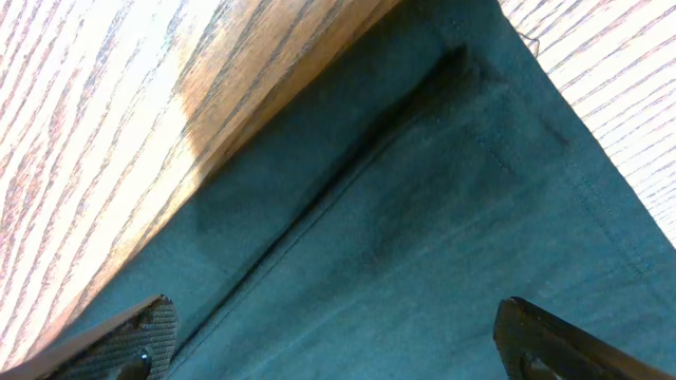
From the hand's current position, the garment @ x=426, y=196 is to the right.
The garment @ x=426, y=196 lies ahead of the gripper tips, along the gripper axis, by 6.9 cm.
